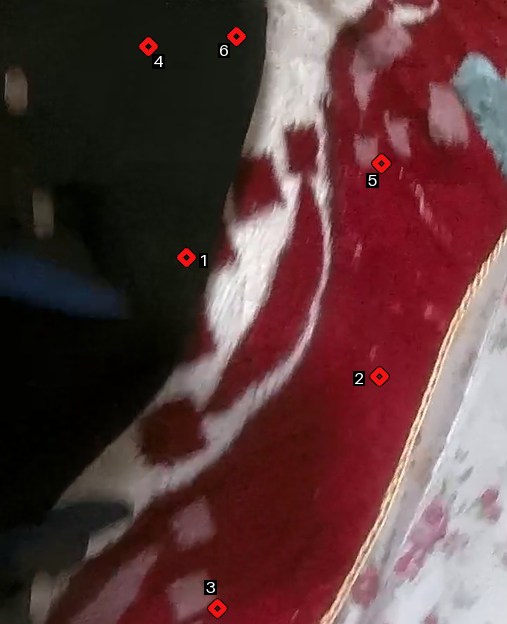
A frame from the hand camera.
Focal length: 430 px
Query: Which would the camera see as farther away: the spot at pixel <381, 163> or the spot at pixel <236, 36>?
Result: the spot at pixel <381, 163>
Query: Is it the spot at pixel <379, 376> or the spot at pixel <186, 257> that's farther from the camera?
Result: the spot at pixel <379, 376>
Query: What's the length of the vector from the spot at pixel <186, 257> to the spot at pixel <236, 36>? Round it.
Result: about 8 cm
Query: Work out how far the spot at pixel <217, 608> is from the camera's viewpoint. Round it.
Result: about 14 cm
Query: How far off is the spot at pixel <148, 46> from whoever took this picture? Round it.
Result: about 12 cm
